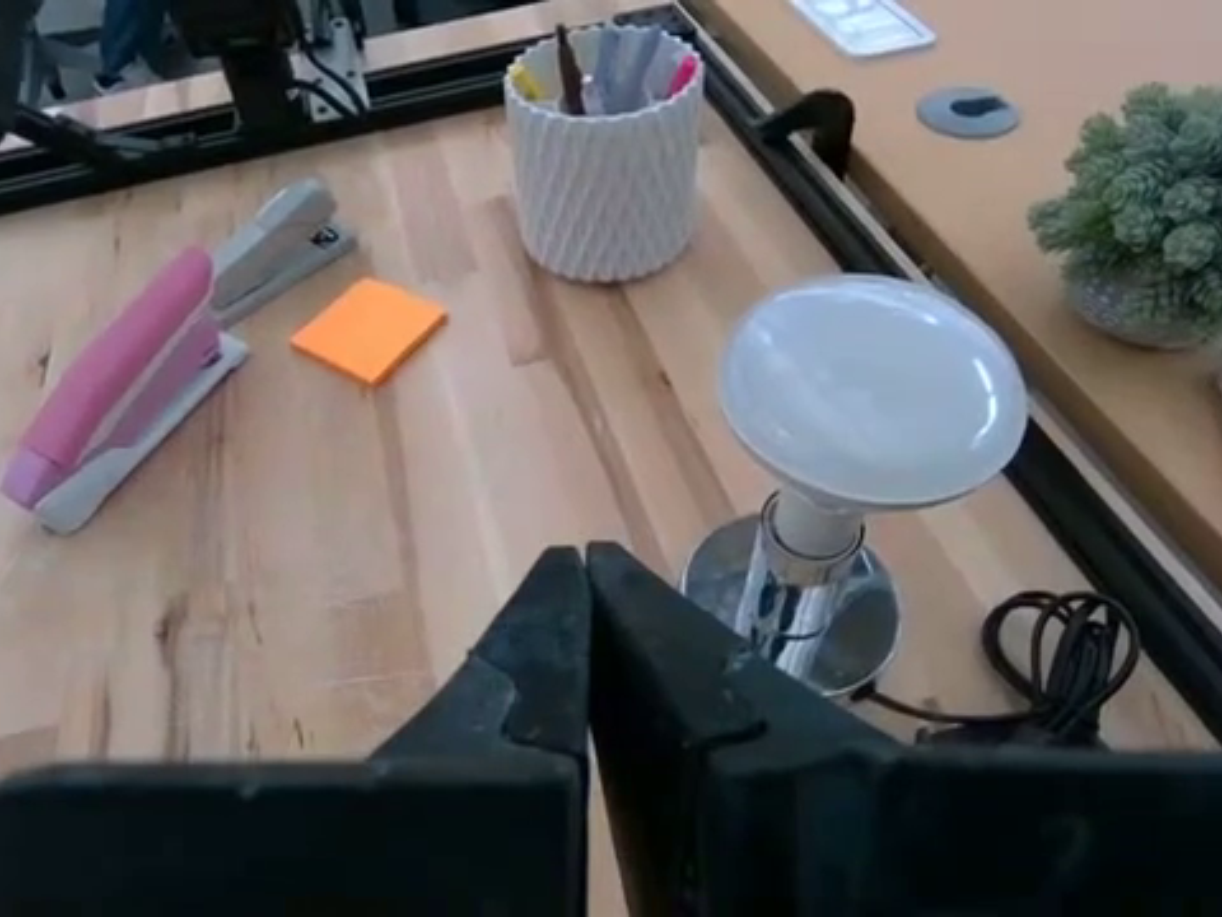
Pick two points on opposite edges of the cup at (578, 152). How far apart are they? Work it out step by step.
True span ≈ 11.3 cm
Endpoints: (512, 152), (698, 152)
Apparent span = 698 - 512 = 186 px
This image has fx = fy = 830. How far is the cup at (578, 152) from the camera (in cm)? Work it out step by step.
Distance = focal length · true span / apparent span = 830 · 11.3 / 186 = 50.4 cm
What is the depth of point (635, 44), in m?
0.506
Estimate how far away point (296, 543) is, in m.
0.446
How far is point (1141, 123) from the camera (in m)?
0.420
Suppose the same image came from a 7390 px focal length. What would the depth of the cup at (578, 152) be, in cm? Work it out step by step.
Distance = focal length · true span / apparent span = 7390 · 11.3 / 186 = 449.0 cm
